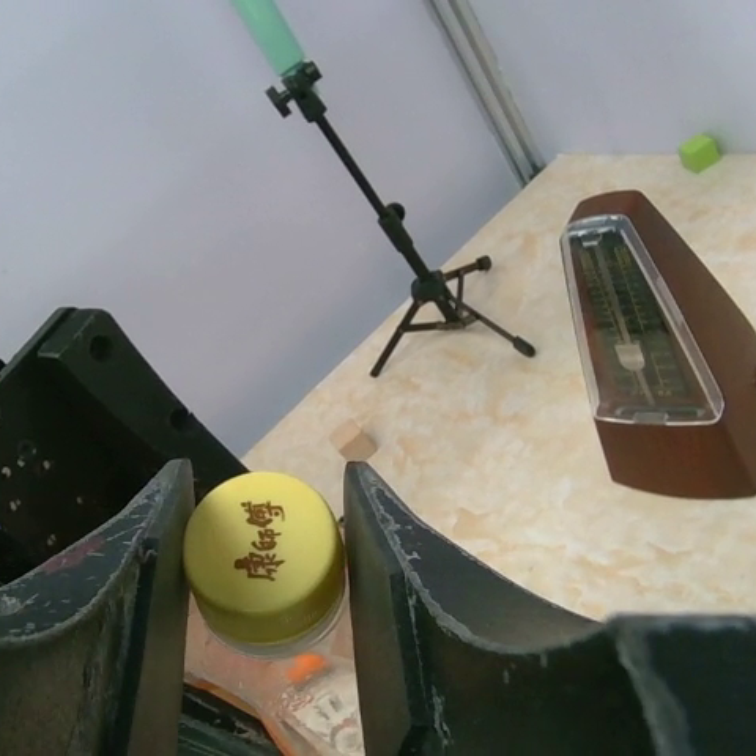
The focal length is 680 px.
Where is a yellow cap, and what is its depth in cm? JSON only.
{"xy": [260, 534], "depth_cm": 12.3}
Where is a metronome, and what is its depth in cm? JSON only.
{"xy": [682, 381], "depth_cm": 40.2}
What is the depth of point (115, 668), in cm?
7.2
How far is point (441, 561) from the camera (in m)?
0.091
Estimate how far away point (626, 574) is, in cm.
43.7
